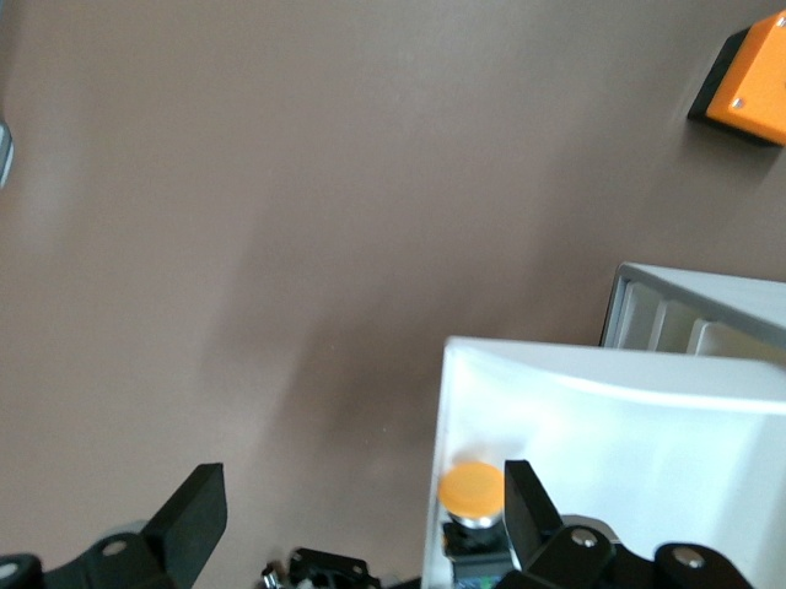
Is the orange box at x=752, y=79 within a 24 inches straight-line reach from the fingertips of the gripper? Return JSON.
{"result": true}
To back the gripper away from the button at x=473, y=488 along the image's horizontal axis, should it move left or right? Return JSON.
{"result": "left"}
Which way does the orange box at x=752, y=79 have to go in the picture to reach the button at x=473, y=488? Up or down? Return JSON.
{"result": "down"}
